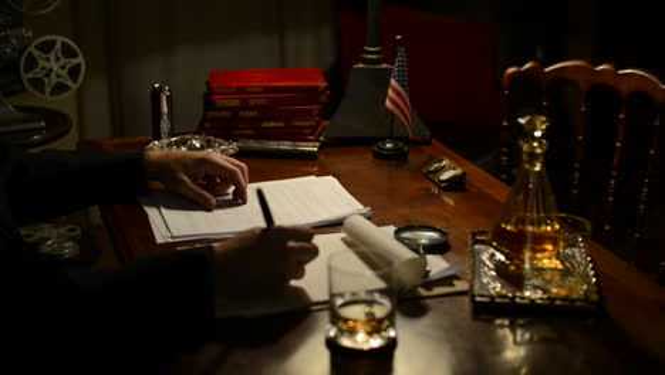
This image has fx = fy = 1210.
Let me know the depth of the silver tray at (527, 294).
1.55m
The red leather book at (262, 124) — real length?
0.23m
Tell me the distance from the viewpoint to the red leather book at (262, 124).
2.27m
